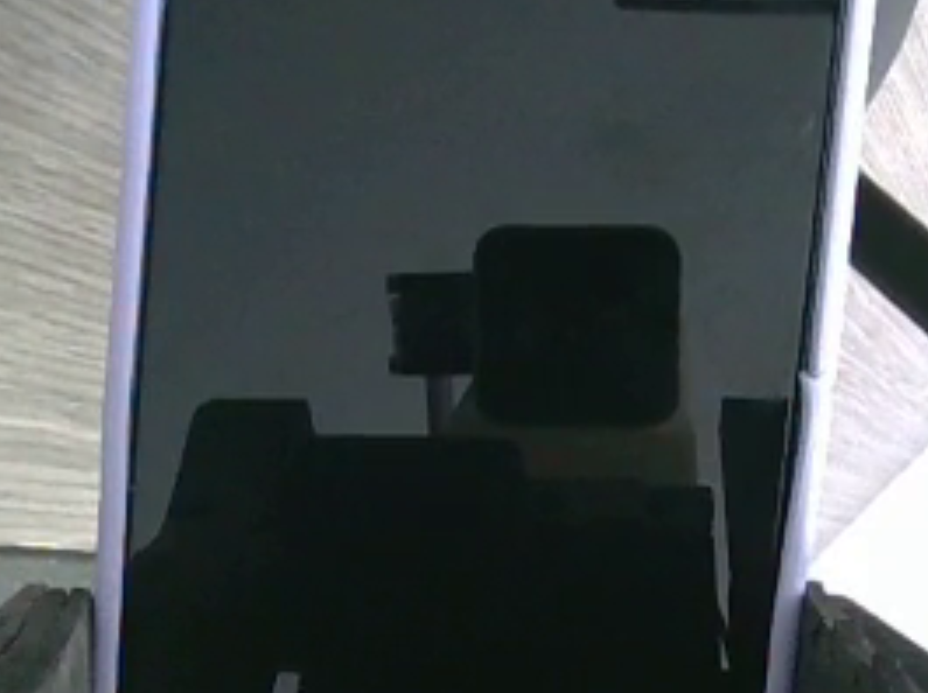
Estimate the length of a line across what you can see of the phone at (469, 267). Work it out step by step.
Physical span ≈ 6.8 cm
Endpoints: (122, 241), (831, 295)
Span in pixels = √((831 - 122)² + (295 - 241)²) = 711 px
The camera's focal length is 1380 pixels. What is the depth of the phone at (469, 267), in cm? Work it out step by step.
Distance = focal length · physical span / span in pixels = 1380 · 6.8 / 711 = 13.2 cm
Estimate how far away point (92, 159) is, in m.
0.205
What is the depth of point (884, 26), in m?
0.346
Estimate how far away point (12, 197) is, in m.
0.200
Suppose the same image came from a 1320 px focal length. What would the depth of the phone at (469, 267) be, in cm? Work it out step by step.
Distance = focal length · physical span / span in pixels = 1320 · 6.8 / 711 = 12.6 cm
